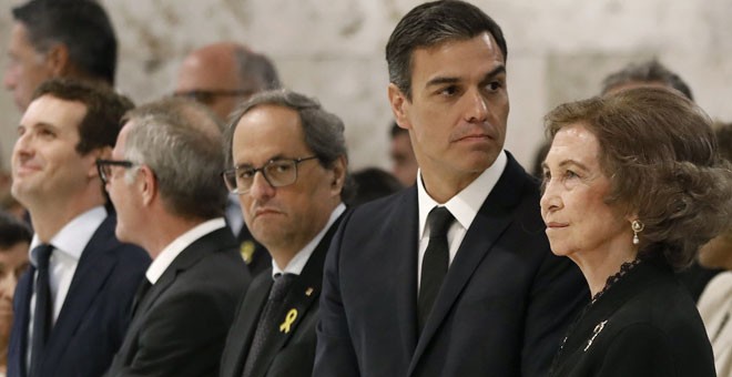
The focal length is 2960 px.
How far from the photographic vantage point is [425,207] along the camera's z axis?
790 centimetres

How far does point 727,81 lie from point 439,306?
25.0ft

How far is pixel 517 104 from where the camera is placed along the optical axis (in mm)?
15430

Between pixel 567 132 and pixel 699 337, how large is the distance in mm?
708

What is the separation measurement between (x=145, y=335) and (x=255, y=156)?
26.0 inches

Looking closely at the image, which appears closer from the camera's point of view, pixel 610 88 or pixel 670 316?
pixel 670 316

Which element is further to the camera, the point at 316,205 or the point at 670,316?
the point at 316,205

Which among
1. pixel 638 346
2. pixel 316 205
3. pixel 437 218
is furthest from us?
pixel 316 205

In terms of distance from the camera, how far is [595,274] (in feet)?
22.5

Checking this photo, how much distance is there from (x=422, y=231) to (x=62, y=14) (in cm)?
568

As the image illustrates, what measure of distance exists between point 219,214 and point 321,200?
39.9 inches

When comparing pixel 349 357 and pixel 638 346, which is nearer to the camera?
pixel 638 346

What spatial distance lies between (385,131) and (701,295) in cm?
641

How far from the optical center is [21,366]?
416 inches

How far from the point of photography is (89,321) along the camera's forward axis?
10.3 m

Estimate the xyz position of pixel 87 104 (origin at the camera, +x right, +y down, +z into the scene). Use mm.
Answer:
(-1044, -313, 11086)

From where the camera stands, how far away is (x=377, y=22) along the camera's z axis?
15703 millimetres

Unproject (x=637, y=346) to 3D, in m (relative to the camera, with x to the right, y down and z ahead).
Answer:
(0.58, 0.34, 6.37)

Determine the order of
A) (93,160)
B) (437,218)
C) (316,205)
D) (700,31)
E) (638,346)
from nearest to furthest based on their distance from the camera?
(638,346)
(437,218)
(316,205)
(93,160)
(700,31)

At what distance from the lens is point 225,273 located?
9.60m

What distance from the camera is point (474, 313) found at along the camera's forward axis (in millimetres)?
7293

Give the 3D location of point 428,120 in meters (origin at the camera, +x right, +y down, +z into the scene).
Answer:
(0.17, -0.18, 7.86)

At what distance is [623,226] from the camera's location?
6.73 meters
